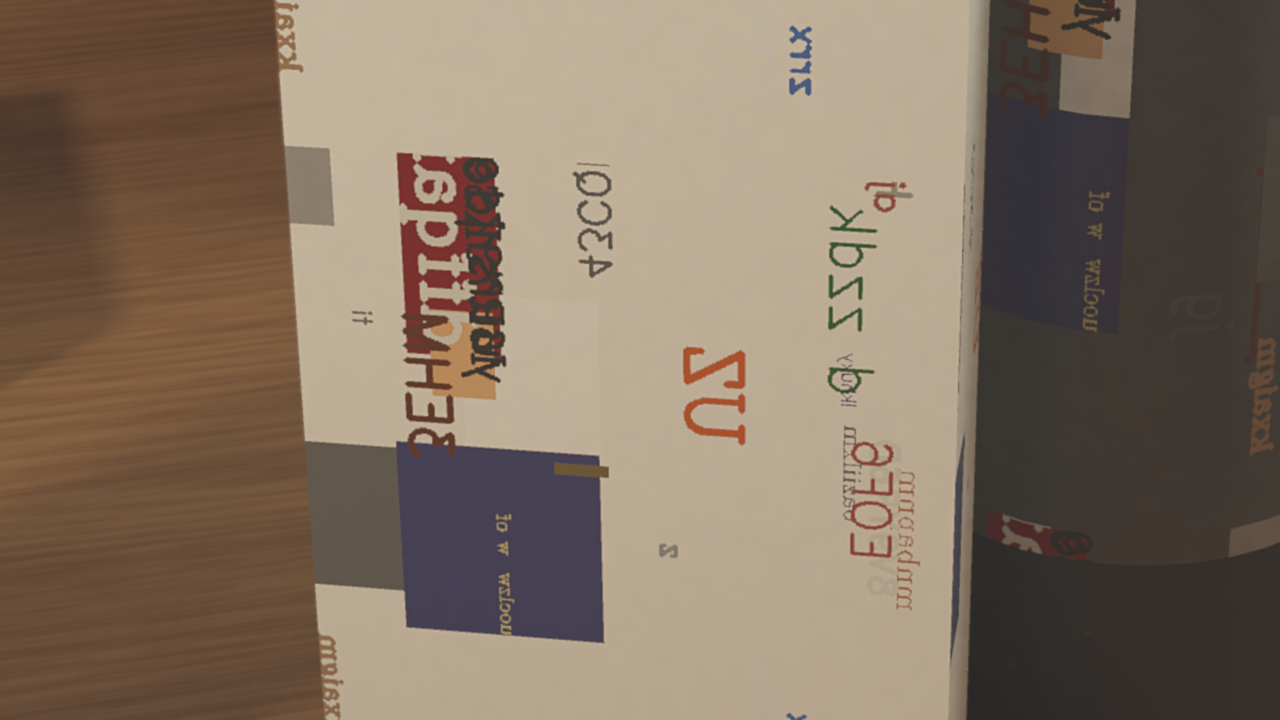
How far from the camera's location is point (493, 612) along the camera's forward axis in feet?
1.739

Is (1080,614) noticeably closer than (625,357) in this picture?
No

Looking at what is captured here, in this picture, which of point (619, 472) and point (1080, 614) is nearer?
point (619, 472)

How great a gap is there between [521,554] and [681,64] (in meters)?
0.082

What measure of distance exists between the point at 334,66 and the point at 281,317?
0.234m

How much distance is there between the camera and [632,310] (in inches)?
19.76

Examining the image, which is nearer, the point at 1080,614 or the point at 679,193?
the point at 679,193

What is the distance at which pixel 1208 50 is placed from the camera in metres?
0.519

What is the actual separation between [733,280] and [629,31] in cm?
3.9

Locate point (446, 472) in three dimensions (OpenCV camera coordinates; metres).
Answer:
(-0.028, 0.016, 0.520)

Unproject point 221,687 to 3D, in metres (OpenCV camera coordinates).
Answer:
(-0.070, 0.055, 0.607)

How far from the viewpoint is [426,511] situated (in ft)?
1.718

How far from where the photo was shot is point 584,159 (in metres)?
0.492

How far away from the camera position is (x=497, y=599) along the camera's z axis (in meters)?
0.529

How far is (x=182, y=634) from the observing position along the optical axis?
24.46 inches

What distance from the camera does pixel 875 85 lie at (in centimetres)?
47.9

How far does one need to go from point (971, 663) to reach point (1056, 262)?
7.7cm

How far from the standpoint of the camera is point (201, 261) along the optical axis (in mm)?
744

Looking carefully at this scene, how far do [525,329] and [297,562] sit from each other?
14.7 cm

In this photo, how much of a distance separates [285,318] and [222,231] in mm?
42

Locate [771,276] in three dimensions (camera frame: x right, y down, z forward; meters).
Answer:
(0.018, -0.011, 0.496)
